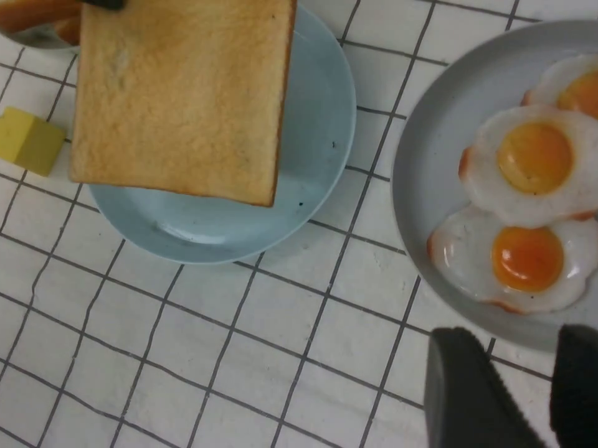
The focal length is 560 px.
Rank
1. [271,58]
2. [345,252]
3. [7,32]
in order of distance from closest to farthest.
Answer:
[271,58], [345,252], [7,32]

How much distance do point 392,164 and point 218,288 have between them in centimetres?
13.4

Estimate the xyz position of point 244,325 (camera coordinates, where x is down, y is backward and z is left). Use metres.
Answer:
(0.064, -0.352, 0.034)

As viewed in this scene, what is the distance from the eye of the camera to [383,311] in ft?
1.098

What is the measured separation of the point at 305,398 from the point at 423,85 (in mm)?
206

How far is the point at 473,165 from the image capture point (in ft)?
1.053

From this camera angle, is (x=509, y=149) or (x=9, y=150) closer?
(x=509, y=149)

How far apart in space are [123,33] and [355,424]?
0.260m

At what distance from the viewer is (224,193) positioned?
32.3 centimetres

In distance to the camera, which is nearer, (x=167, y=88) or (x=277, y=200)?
(x=167, y=88)

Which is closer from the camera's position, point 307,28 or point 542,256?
point 542,256

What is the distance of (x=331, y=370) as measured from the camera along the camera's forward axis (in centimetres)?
33.4

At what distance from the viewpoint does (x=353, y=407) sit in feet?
1.070

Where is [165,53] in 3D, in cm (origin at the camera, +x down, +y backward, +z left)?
(-9.6, -32.0, 7.5)

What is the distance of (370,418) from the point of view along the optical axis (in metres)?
0.323

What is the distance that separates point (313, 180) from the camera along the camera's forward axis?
360 millimetres

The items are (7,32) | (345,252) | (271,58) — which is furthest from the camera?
(7,32)

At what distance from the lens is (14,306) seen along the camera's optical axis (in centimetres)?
39.4

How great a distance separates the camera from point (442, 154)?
1.130ft

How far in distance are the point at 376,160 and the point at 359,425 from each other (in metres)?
0.159

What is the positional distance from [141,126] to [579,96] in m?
0.249

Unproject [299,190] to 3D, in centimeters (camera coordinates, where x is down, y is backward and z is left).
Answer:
(-2.2, -36.1, -0.1)
